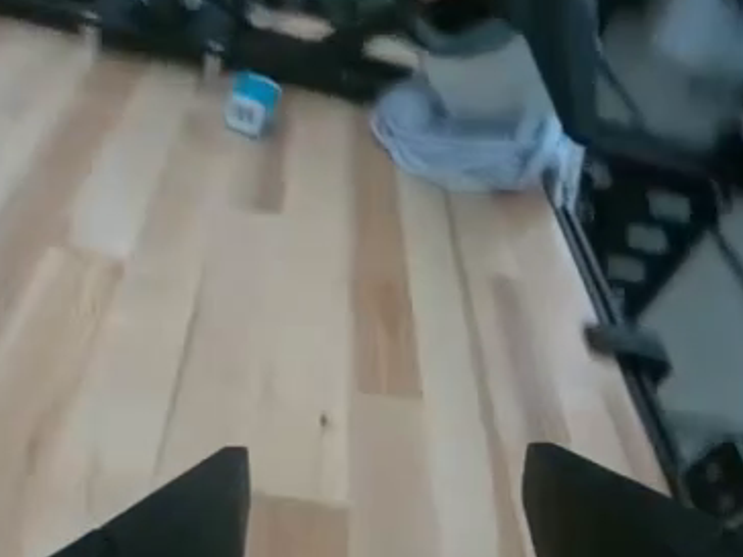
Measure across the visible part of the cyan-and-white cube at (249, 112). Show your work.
True size ≈ 5.0 cm
Endpoints: (243, 134), (262, 76)
Size in the image = √((262 - 243)² + (134 - 76)²) = 61 px
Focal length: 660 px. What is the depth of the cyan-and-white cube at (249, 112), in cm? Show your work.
Depth = focal length × true size / size in the image = 660 × 5.0 / 61 = 54.1 cm
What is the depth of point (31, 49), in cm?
54.7
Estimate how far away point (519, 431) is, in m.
0.372
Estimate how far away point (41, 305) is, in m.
0.352
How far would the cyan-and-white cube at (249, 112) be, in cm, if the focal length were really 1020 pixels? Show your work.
Depth = focal length × true size / size in the image = 1020 × 5.0 / 61 = 83.6 cm
